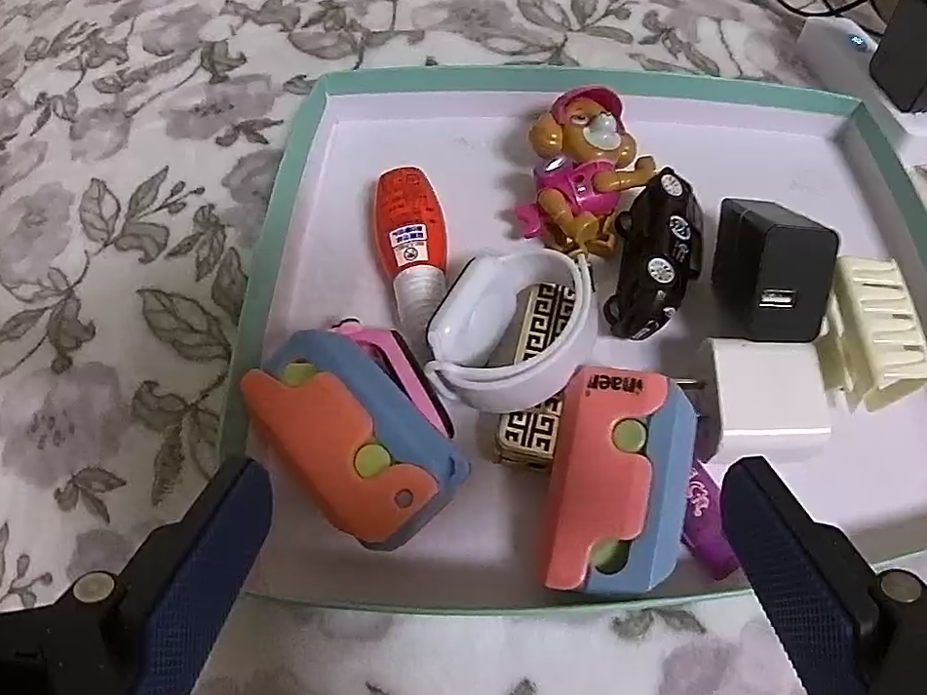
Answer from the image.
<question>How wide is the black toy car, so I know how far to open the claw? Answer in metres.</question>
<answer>0.032</answer>
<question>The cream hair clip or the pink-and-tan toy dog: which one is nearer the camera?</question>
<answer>cream hair clip</answer>
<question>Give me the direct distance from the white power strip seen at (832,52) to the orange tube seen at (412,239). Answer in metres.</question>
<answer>0.291</answer>
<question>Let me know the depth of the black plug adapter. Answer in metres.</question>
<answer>0.240</answer>
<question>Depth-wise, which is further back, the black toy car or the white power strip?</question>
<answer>white power strip</answer>
